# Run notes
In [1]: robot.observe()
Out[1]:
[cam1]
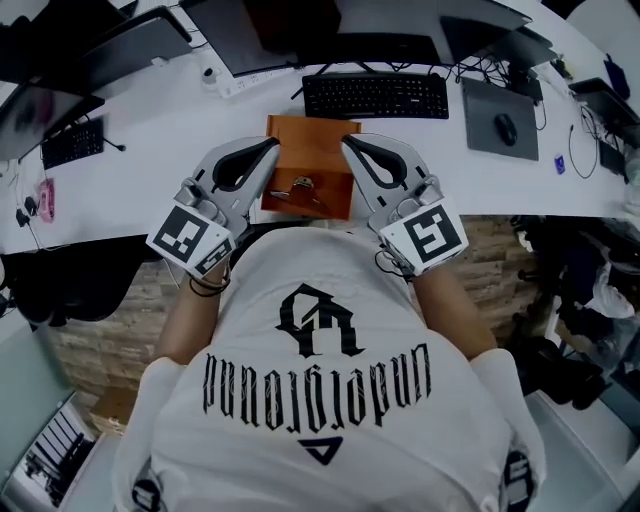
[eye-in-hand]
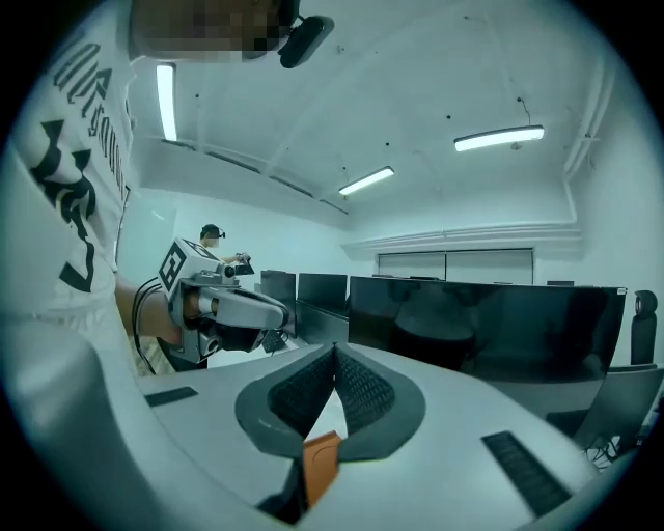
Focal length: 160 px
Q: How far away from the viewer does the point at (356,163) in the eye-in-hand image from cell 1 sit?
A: 2.9 m
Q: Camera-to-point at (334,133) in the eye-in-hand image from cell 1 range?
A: 2.2 m
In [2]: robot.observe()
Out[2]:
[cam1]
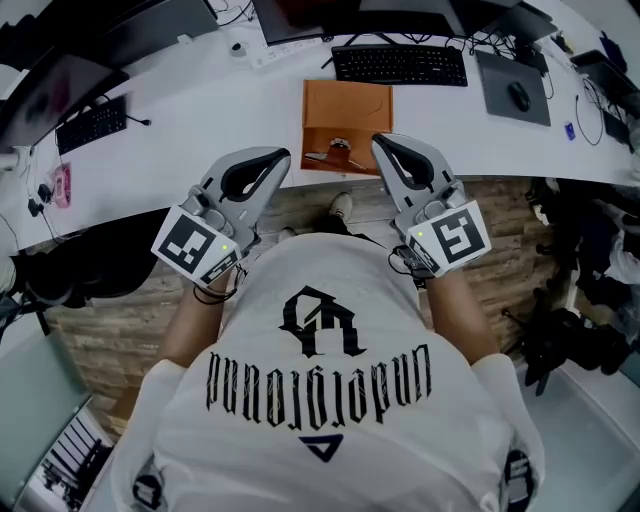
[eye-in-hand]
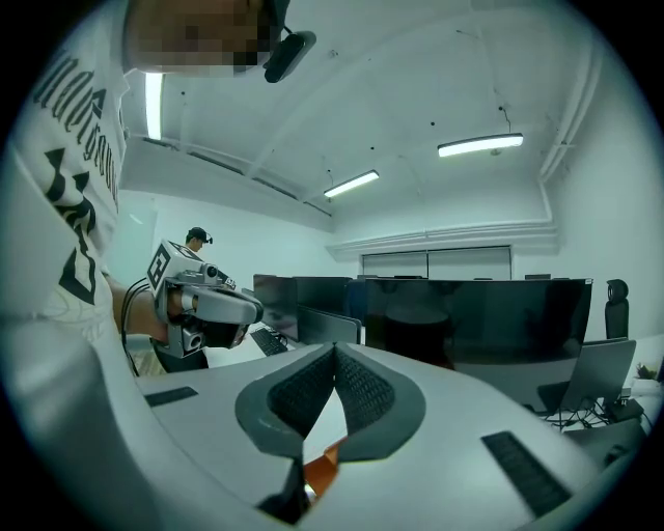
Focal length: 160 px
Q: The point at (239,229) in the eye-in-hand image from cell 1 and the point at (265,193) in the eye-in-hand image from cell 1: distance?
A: 1.1 m
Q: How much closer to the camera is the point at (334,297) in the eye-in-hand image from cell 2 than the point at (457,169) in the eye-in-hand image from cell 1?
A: 1.3 m
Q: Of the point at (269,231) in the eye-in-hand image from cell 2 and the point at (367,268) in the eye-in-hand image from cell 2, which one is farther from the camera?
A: the point at (367,268) in the eye-in-hand image from cell 2
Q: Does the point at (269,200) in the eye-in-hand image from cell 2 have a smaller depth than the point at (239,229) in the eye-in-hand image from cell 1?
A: no
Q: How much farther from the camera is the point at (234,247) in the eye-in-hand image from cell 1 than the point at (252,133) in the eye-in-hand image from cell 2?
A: 0.8 m
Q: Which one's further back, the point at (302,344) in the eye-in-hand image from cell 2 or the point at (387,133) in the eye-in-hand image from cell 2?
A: the point at (387,133) in the eye-in-hand image from cell 2
